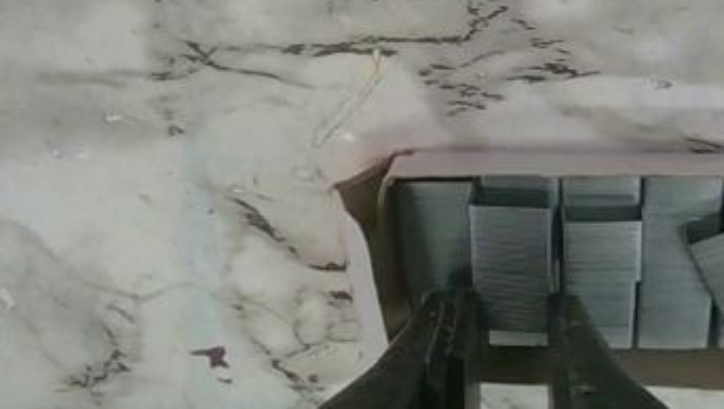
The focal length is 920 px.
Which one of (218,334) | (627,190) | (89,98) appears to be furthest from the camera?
(218,334)

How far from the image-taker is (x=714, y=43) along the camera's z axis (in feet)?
0.42

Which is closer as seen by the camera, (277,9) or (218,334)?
(277,9)

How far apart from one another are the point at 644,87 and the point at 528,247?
0.102 ft

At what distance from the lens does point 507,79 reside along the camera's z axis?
0.456 feet

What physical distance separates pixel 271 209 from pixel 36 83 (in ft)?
0.14

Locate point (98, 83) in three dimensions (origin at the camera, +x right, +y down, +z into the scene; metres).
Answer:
(-0.040, -0.019, 0.154)

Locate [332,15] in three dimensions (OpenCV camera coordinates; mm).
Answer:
(-4, -28, 140)

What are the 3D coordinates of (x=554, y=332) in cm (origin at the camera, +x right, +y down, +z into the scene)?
(2.6, 1.7, 12.0)

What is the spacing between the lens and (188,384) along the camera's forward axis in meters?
0.19

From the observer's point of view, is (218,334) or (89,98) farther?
(218,334)

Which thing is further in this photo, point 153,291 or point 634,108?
point 153,291

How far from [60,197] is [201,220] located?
0.95 inches

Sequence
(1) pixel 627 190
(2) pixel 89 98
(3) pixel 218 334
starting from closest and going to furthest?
1. (1) pixel 627 190
2. (2) pixel 89 98
3. (3) pixel 218 334

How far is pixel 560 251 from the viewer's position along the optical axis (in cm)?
14.5

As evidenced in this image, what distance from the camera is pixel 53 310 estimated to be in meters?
0.18

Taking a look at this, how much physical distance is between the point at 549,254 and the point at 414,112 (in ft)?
0.10

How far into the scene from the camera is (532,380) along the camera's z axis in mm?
157

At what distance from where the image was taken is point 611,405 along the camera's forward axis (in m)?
0.09

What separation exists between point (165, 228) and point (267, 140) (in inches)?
1.06

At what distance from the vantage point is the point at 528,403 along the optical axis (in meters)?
0.17

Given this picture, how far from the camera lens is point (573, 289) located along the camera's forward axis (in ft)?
0.48
